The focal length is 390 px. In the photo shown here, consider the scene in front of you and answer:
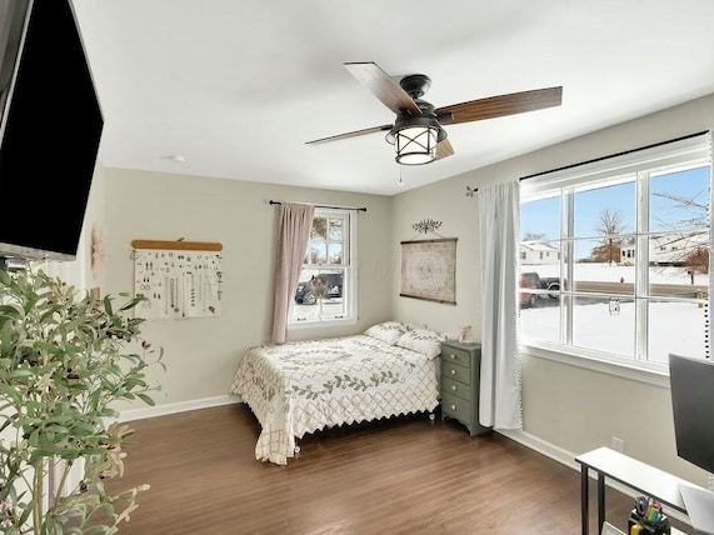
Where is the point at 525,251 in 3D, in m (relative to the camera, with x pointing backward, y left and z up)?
(-3.46, -1.49, 0.14)

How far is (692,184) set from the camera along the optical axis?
2.46m

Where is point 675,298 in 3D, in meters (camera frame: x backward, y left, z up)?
(-2.50, -2.02, -0.19)

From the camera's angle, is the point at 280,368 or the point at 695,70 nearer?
the point at 695,70

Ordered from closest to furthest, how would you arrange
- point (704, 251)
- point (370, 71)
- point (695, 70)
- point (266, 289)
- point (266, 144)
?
point (370, 71), point (695, 70), point (704, 251), point (266, 144), point (266, 289)

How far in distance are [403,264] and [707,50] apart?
3.53 metres

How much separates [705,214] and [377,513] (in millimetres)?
2689

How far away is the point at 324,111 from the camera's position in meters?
2.45

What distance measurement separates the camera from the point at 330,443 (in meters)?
3.36

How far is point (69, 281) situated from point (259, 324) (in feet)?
7.56

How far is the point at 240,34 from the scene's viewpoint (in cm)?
168

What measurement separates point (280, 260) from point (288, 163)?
1246 millimetres

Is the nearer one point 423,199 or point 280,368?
point 280,368

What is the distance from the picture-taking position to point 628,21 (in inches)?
63.0

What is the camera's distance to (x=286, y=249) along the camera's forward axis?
14.7ft

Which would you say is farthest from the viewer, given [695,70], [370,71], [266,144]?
[266,144]

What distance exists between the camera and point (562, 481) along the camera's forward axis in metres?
2.76

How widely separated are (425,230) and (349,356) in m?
1.77

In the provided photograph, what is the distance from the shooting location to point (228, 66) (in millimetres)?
1939

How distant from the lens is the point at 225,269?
429cm

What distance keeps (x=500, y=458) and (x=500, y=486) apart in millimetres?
435

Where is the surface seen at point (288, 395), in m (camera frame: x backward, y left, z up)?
(-3.11, 0.55, -1.03)

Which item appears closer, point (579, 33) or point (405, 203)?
point (579, 33)
